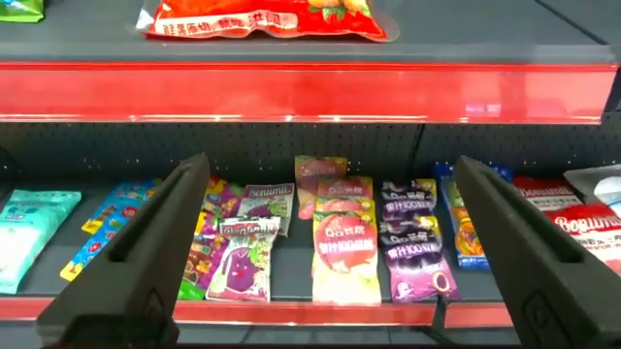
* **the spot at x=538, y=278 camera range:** 0.080 meters
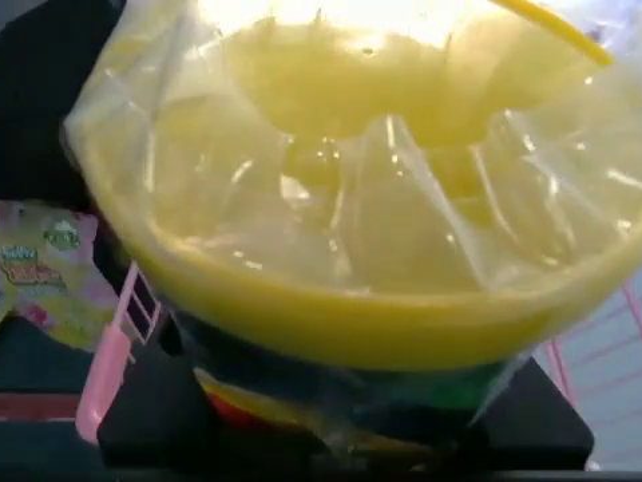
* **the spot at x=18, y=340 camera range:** 0.533 meters
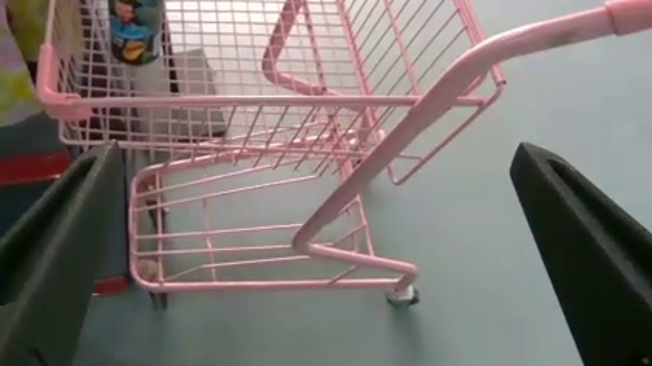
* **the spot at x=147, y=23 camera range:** 0.606 meters
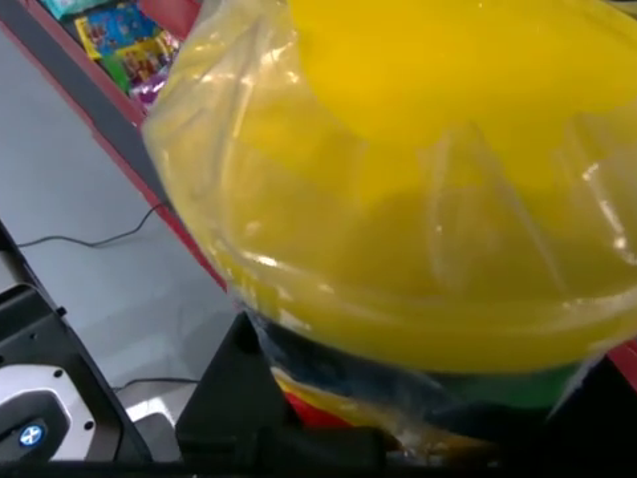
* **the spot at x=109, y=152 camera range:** 1.415 meters
